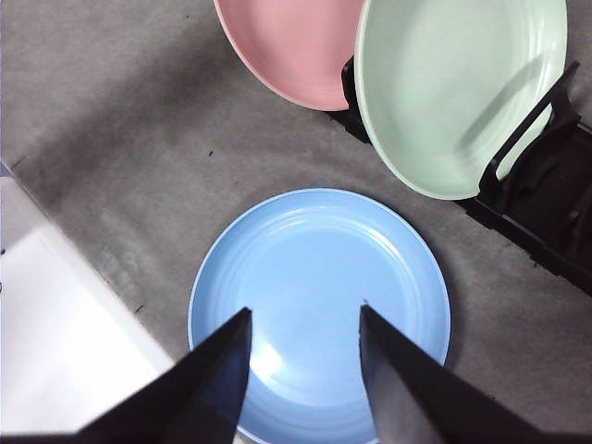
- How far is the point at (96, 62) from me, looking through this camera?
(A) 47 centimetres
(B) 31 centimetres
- (A)
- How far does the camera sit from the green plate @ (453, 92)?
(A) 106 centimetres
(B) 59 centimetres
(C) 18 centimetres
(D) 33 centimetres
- (D)
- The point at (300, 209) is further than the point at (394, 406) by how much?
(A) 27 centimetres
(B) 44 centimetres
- (A)
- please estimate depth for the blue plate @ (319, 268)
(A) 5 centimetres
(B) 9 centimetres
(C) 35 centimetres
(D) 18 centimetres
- (C)
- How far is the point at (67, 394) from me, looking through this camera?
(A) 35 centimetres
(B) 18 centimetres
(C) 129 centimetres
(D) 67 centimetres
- (A)
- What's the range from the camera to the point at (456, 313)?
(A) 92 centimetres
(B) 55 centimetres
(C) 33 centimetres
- (C)
